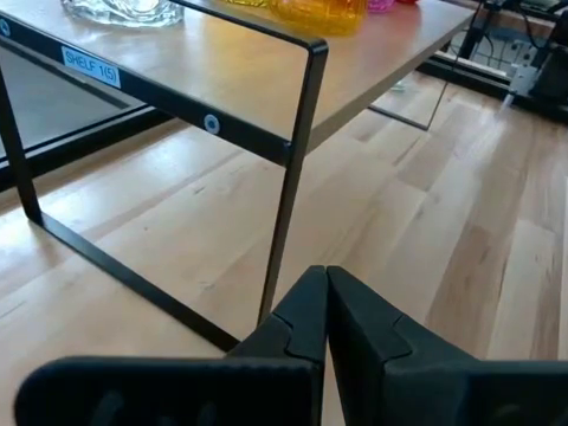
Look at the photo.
**Question:** I'd like the distance from the camera to pixel column 131, row 308. In m, please. Just the number.
**Answer:** 0.240

**Question:** I'd like the distance from the camera to pixel column 162, row 36. In m, please. Just the number.
**Answer:** 0.193

**Question:** I'd like the distance from the camera to pixel column 14, row 299. In m, please. Just the number.
**Answer:** 0.234

